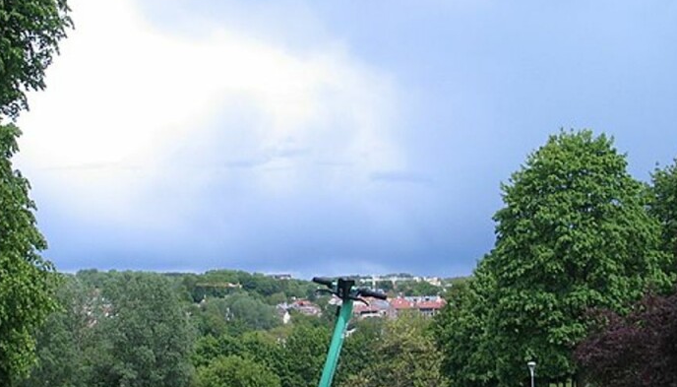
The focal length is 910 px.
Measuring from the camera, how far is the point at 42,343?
53.2 meters

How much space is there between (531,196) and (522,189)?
0.66m

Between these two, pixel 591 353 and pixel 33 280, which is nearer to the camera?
pixel 33 280

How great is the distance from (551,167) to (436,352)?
20172 mm

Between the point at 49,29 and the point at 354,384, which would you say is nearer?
the point at 49,29

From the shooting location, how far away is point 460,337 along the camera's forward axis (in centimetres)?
4679

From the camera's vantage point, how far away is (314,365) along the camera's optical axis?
7396 centimetres

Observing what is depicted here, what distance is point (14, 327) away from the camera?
1781 cm

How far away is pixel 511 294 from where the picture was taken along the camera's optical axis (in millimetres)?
39028

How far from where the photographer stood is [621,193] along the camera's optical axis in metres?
39.8

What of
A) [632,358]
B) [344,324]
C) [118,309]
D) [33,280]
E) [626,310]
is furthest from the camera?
[118,309]

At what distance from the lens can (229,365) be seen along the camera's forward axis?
68213 millimetres

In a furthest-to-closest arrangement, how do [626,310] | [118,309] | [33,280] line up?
[118,309], [626,310], [33,280]

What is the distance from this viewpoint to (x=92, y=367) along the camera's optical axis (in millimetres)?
56065

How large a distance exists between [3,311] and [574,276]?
2730 cm

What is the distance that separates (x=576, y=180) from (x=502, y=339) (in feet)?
25.1

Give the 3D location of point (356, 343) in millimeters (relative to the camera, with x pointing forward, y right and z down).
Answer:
(70951, 1427, 11736)

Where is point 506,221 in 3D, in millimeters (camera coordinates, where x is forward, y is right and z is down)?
(41346, 7617, 1256)

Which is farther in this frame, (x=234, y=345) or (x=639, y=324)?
(x=234, y=345)

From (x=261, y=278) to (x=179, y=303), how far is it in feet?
42.0

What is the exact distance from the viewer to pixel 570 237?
37.8m

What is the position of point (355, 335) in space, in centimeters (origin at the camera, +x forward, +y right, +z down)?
(7140, 136, 1119)

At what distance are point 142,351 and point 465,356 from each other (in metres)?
21.1
